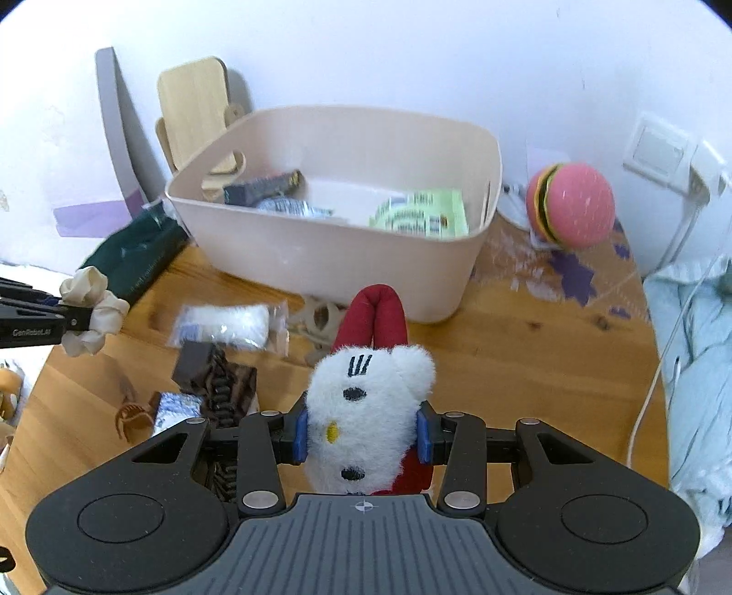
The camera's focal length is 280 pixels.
Query: Which is farther away in this picture, the surface at (566,507) or the surface at (278,419)?
Result: surface at (278,419)
Query: Which of the surface at (461,442) and the surface at (542,238) is at the front, depth-wise?
Result: surface at (461,442)
Query: Report the depth value at the surface at (266,196). In inches, please. Number only.
Result: 11.4
Query: How far are the surface at (530,227) and the surface at (461,442) from each other in inches? Number only.
Result: 11.5
Query: distance from camera to the surface at (530,227) in inches? Number only.
Result: 10.9
